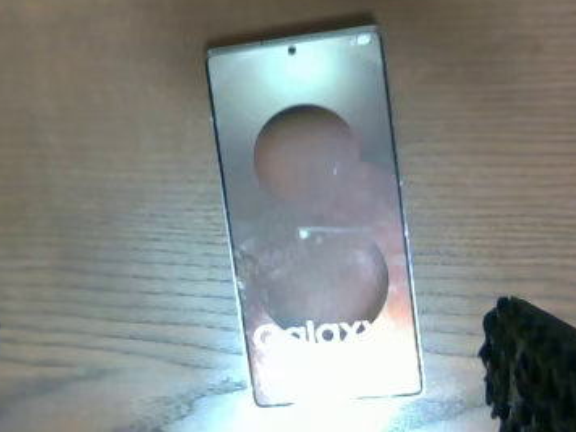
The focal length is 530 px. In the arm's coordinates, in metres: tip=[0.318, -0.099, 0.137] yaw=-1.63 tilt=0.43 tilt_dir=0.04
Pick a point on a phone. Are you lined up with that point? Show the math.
Phone: pixel (300, 84)
Where the gripper would land: (248, 211)
Offset right in the picture ≈ 0.022 m
Offset up in the picture ≈ 0.055 m
Picture right, in the arm's axes = (cos(yaw), sin(yaw)) = (cos(-1.63), sin(-1.63)) = (-0.059, -0.998)
Picture up, in the arm's axes = (-sin(yaw), cos(yaw)) = (0.998, -0.059)
Move = offset right × picture right + offset up × picture up = 0.022 × (-0.059, -0.998) + 0.055 × (0.998, -0.059) = (0.054, -0.025) m
New position = tip + move = (0.318, -0.099) + (0.054, -0.025) = (0.372, -0.124) m
Length of the move = √(0.054² + (-0.025)²) = 0.060 m
Lined up (within 0.02 m)? 0.060 ≥ 0.02, so no
